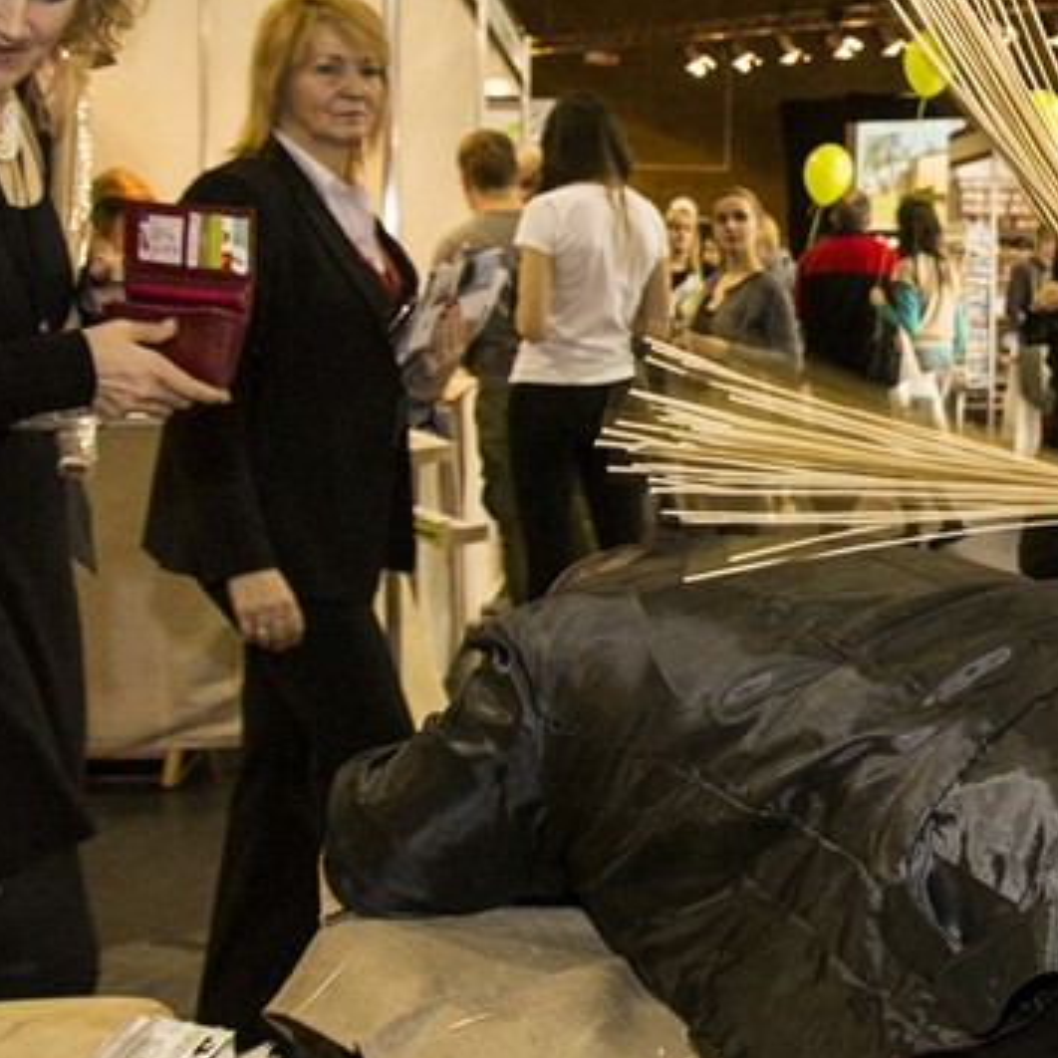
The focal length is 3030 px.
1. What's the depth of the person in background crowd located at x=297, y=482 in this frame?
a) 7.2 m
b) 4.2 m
b
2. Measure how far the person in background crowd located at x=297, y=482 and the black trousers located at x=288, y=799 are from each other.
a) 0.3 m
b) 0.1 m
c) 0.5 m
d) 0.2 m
c
